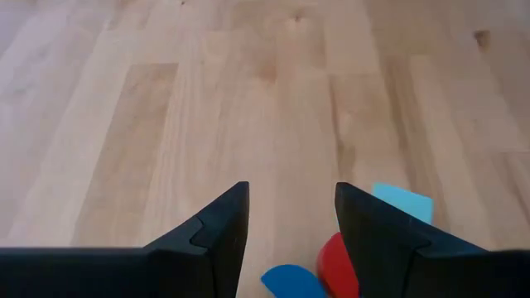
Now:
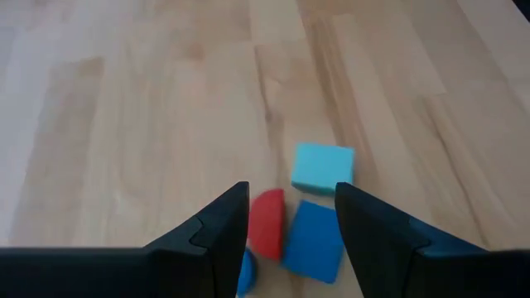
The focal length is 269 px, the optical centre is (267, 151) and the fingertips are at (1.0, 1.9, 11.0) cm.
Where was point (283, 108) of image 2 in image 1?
[355, 141]
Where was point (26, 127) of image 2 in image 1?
[99, 122]
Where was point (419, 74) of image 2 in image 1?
[498, 128]
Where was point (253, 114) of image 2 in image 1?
[324, 143]
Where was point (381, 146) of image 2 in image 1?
[455, 197]
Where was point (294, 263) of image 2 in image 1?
out of view
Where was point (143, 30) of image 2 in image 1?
[218, 41]
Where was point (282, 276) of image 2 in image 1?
out of view
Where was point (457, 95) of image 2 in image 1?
out of view
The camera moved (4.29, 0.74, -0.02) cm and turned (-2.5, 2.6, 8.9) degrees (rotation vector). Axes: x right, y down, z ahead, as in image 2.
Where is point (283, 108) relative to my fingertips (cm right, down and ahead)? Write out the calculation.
Same point in image 1: (355, 141)
Lens distortion: small
Corrected for the turn = (355, 141) rotated by (2.5, -2.6, -8.9) degrees = (339, 117)
Shift in x = 339 - 283 = 56 px
Pixels from centre = 339 - 267 = 72 px
Depth = (focal length * move right - pixels from centre * move ahead) / shift = (269 * 4.29 - 72 * (-0.02)) / 56 = (1154.01 - (-1.44)) / 56 = 1155.45 / 56 = 20.6 cm
Right of the camera = (x - centre x) * depth / focal length = (283 - 267) * 20.6 / 269 = 1.2 cm
Down from the camera = (y - centre y) * depth / focal length = (108 - 151) * 20.6 / 269 = -3.3 cm
Offset = (right, down, depth) - fingertips = (1.2, -3.3, 20.6) - (1.0, 1.9, 11.0) = (0.2, -5.2, 9.6) cm
Between the fingers? no
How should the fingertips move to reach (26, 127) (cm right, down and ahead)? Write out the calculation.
Same point in image 1: (99, 122)
Lens distortion: small
Corrected for the turn = (99, 122) rotated by (2.5, -2.6, -8.9) degrees = (77, 137)
Shift in x = 77 - 26 = 51 px
Pixels from centre = 77 - 267 = -190 px
Depth = (focal length * move right - pixels from centre * move ahead) / shift = (269 * 4.29 - (-190) * (-0.02)) / 51 = (1154.01 - 3.8) / 51 = 1150.21 / 51 = 22.6 cm
Right of the camera ≈ -20.6 cm
Down from the camera ≈ -2.0 cm
Offset = (right, down, depth) - fingertips = (-20.6, -2.0, 22.6) - (1.0, 1.9, 11.0) = (-21.6, -3.9, 11.6) cm
Between the fingers? no
